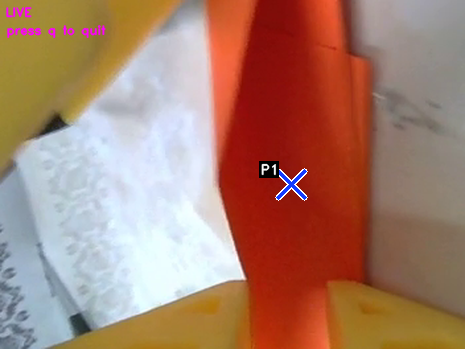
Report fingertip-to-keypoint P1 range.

2.2 cm

